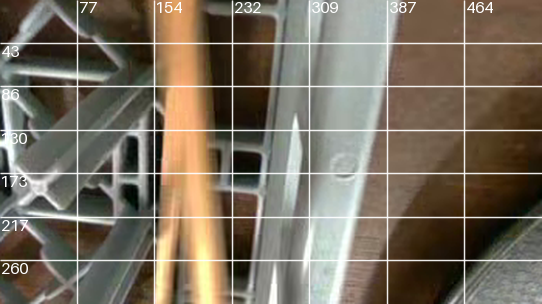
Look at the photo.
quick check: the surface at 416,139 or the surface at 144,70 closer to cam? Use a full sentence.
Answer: The surface at 416,139 and the surface at 144,70 differ in depth, and the closer of them is the surface at 144,70.
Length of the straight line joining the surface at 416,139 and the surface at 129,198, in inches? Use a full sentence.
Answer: A straight line from the surface at 416,139 to the surface at 129,198 would be 4.2 in long.
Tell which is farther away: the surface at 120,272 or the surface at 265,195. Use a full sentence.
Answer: Between the surface at 120,272 and the surface at 265,195, the object deeper in the scene is the surface at 265,195.
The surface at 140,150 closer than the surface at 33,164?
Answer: no
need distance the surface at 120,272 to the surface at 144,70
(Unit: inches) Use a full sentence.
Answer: The 3D distance between the surface at 120,272 and the surface at 144,70 comes to 2.6 in.
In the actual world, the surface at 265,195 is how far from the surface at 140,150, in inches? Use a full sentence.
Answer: In the real scene, the surface at 265,195 and the surface at 140,150 are separated by 1.9 in, point to point.
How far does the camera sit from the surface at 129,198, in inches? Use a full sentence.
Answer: From where the picture was taken, the surface at 129,198 is about 7.2 in away.
